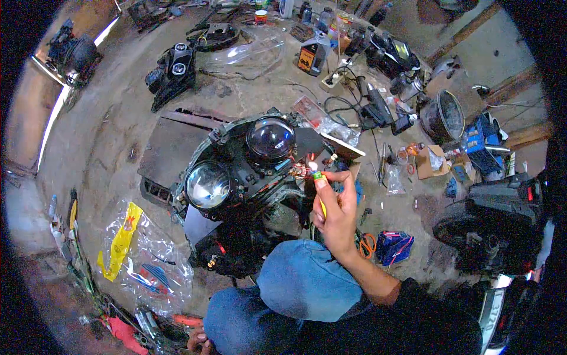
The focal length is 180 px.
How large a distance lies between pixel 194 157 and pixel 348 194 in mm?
246

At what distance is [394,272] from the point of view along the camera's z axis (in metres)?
0.658

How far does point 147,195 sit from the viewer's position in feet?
1.188

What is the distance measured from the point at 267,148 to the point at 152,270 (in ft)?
2.243

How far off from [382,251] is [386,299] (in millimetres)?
425

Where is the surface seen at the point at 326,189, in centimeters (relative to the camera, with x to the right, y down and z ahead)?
(6.5, 1.7, 27.1)

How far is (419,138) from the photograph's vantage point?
0.751 metres

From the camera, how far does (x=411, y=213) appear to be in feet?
2.343

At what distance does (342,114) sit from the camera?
0.731m

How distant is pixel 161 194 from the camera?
0.356 m

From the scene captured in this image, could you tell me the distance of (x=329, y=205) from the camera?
10.22 inches

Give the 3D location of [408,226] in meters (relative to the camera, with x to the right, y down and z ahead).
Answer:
(0.601, 0.232, 0.704)

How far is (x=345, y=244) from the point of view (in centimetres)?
25.5

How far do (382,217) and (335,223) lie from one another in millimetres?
584

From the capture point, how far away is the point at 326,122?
0.706 meters

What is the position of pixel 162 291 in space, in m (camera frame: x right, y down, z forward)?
(-0.490, 0.456, 0.504)
